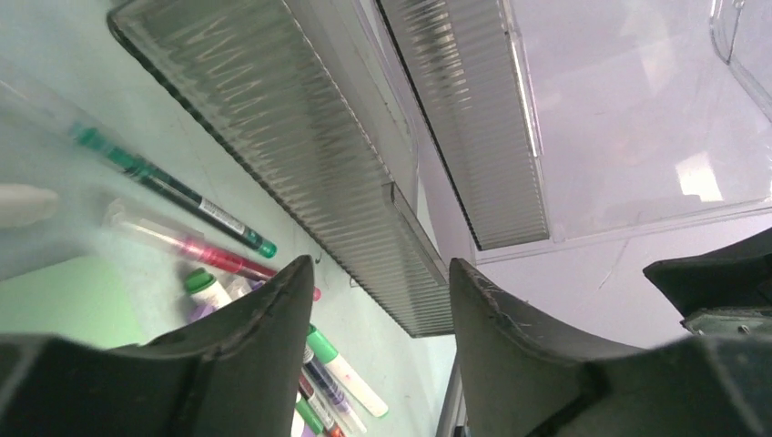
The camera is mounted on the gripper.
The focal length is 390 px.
In the photo, does the purple marker at <317, 373> appear to the left of the hand? Write 1 for yes and 0 for no. 1
